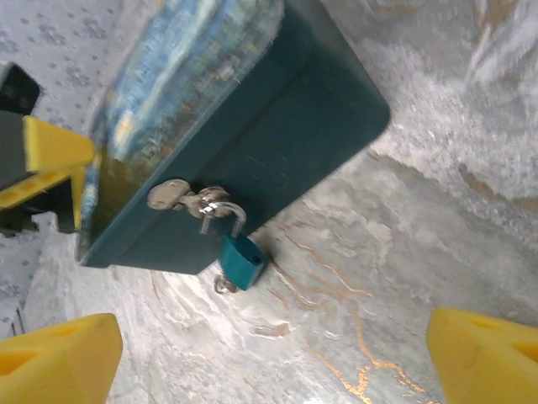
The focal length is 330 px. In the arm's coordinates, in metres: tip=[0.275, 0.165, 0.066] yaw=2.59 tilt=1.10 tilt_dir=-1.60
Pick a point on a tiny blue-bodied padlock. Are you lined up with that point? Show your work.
Tiny blue-bodied padlock: pixel (242, 260)
Going straight down, the gripper lands at: (372, 333)
Gap right in the image ≈ -0.055 m
Gap up in the image ≈ 0.036 m
Image right, in the arm's axes = (cos(yaw), sin(yaw)) = (cos(2.59), sin(2.59)) = (-0.852, 0.524)
Image up, in the arm's axes = (-sin(yaw), cos(yaw)) = (-0.524, -0.852)
Move = gap right * image right + gap up * image up = -0.055 * (-0.852, 0.524) + 0.036 * (-0.524, -0.852) = (0.028, -0.059) m
Target = tip + move = (0.275, 0.165) + (0.028, -0.059) = (0.303, 0.106) m
Distance to move = sqrt(0.028^2 + (-0.059)^2) = 0.065 m
Lined up (within 0.02 m)? 0.065 >= 0.02, so no
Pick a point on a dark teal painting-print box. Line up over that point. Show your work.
Dark teal painting-print box: pixel (277, 126)
Going straight down, the gripper lands at: (372, 333)
Gap right in the image ≈ -0.001 m
Gap up in the image ≈ 0.074 m
Image right, in the arm's axes = (cos(yaw), sin(yaw)) = (cos(2.59), sin(2.59)) = (-0.852, 0.524)
Image up, in the arm's axes = (-sin(yaw), cos(yaw)) = (-0.524, -0.852)
Move = gap right * image right + gap up * image up = -0.001 * (-0.852, 0.524) + 0.074 * (-0.524, -0.852) = (-0.038, -0.064) m
Target = tip + move = (0.275, 0.165) + (-0.038, -0.064) = (0.237, 0.101) m
Distance to move = sqrt((-0.038)^2 + (-0.064)^2) = 0.074 m
Lined up before moving (within 0.02 m)? 0.074 >= 0.02, so no
